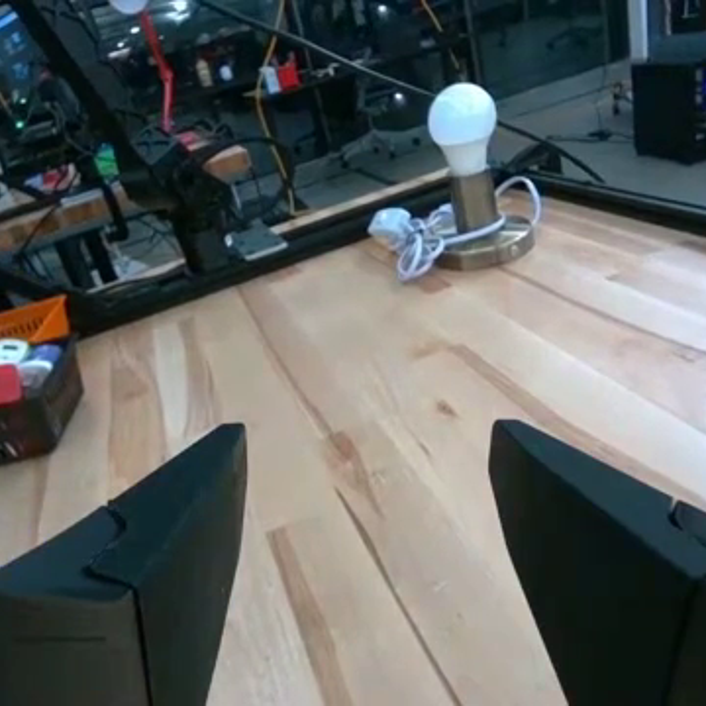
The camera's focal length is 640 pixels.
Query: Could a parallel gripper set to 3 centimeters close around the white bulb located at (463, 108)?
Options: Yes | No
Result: No
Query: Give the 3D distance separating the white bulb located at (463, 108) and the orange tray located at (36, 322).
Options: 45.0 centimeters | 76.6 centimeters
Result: 45.0 centimeters
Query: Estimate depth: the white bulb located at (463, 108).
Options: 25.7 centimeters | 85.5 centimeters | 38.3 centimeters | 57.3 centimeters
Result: 57.3 centimeters
